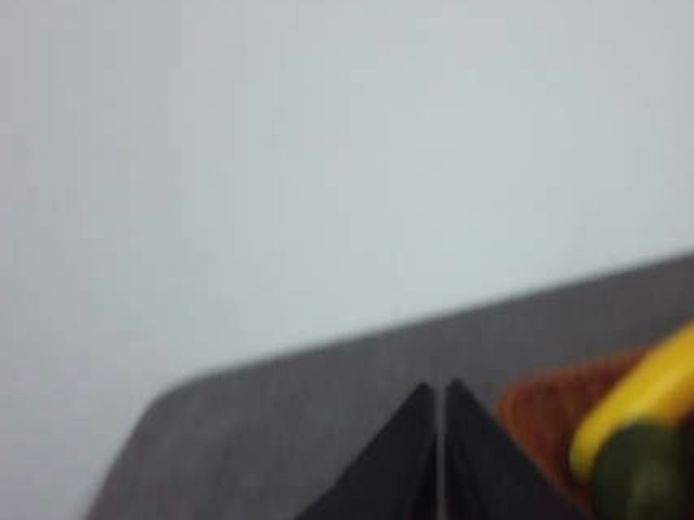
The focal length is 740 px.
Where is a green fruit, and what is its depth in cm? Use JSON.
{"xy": [641, 473], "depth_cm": 39.3}
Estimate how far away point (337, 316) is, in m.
0.757
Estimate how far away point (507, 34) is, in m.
0.703
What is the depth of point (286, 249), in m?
0.729
